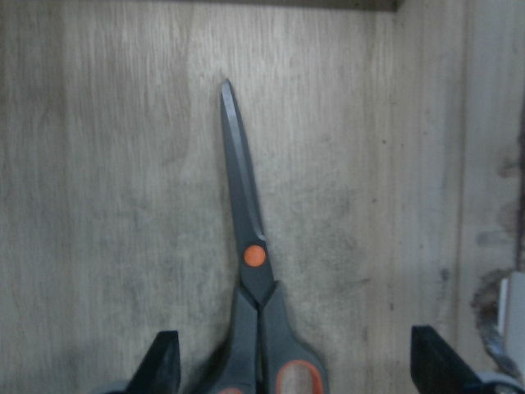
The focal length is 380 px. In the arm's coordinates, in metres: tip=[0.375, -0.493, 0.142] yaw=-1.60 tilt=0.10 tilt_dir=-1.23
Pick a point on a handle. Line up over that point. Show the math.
Handle: pixel (283, 352)
Going straight down, the gripper lands at: (283, 311)
Gap right in the image ≈ -0.001 m
Gap up in the image ≈ -0.019 m
Image right, in the arm's axes = (cos(yaw), sin(yaw)) = (cos(-1.60), sin(-1.60)) = (-0.029, -1.000)
Image up, in the arm's axes = (-sin(yaw), cos(yaw)) = (1.000, -0.029)
Move = gap right · image right + gap up · image up = -0.001 · (-0.029, -1.000) + (-0.019) · (1.000, -0.029) = (-0.019, 0.002) m
Goal = tip + move = (0.375, -0.493) + (-0.019, 0.002) = (0.356, -0.491) m
Distance to move = √((-0.019)² + 0.002²) = 0.019 m
Lined up to begin with (within 0.02 m)? 0.019 < 0.02, so yes
